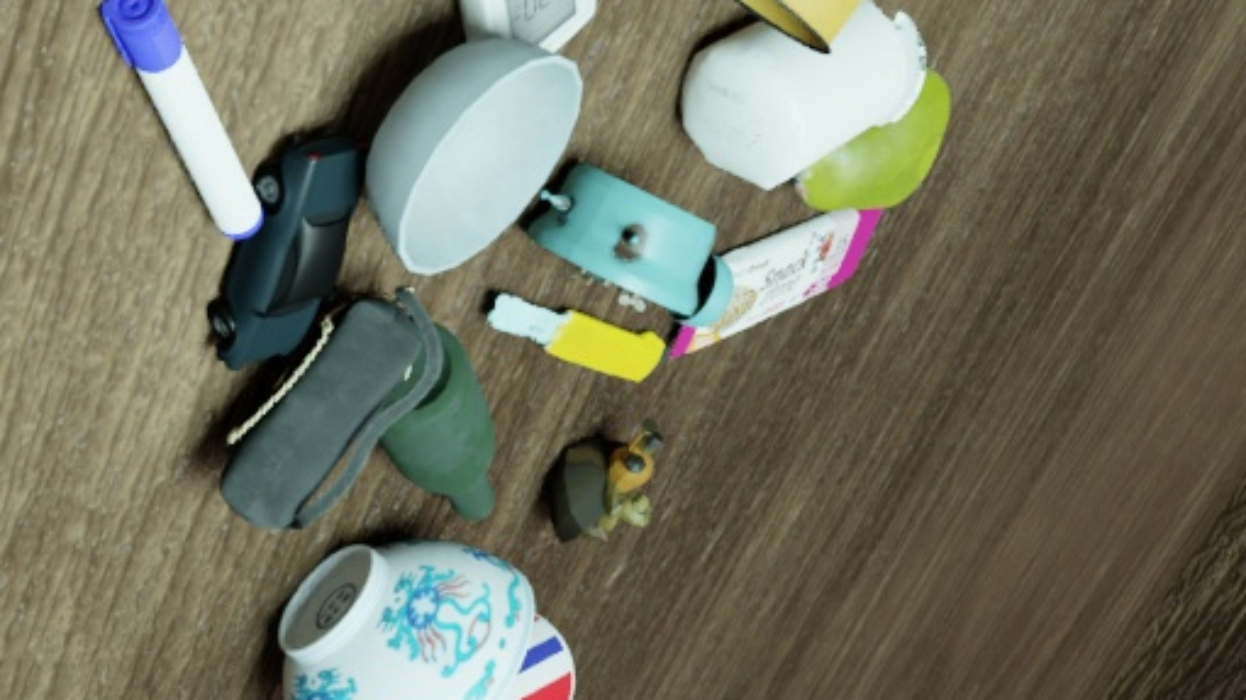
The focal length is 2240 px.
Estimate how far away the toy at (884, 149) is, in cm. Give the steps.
Edge pixels: (805, 204), (948, 86)
Real span across the view ≈ 10.5 cm
Span in the image = √((948 − 805)² + (204 − 86)²) = 185 px
Distance = focal length × real span / span in the image = 2240 × 10.5 / 185 = 127.1 cm
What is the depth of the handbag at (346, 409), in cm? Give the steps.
Edge pixels: (422, 305), (242, 519)
Real span across the view ≈ 12.2 cm
Span in the image = √((422 − 242)² + (519 − 305)²) = 280 px
Distance = focal length × real span / span in the image = 2240 × 12.2 / 280 = 97.6 cm
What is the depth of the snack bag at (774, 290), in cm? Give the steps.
Edge pixels: (667, 356), (881, 213)
Real span across the view ≈ 15.4 cm
Span in the image = √((881 − 667)² + (356 − 213)²) = 257 px
Distance = focal length × real span / span in the image = 2240 × 15.4 / 257 = 134.2 cm
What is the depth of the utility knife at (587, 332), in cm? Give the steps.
Edge pixels: (485, 314), (661, 361)
Real span across the view ≈ 9.6 cm
Span in the image = √((661 − 485)² + (361 − 314)²) = 182 px
Distance = focal length × real span / span in the image = 2240 × 9.6 / 182 = 118.2 cm
